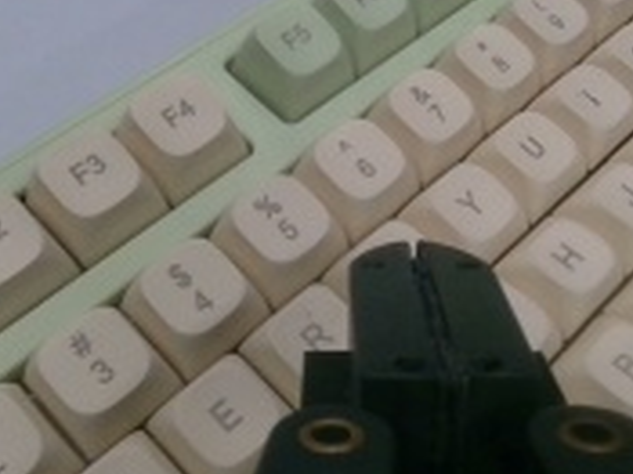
What's the camera depth reading for the point at 175,396?
a. 7.4 cm
b. 2.8 cm
c. 4.6 cm
d. 12.1 cm
=> d.
What's the camera depth reading for the point at 168,175?
a. 6.7 cm
b. 3.3 cm
c. 13.7 cm
d. 28.1 cm
=> c.
What's the camera depth reading for the point at 352,378?
a. 7.9 cm
b. 5.0 cm
c. 12.6 cm
=> a.
What's the camera depth reading for the point at 573,414?
a. 13.0 cm
b. 23.6 cm
c. 7.2 cm
=> c.
What's the camera depth reading for the point at 616,182?
a. 87.4 cm
b. 14.6 cm
c. 48.1 cm
d. 26.5 cm
=> b.
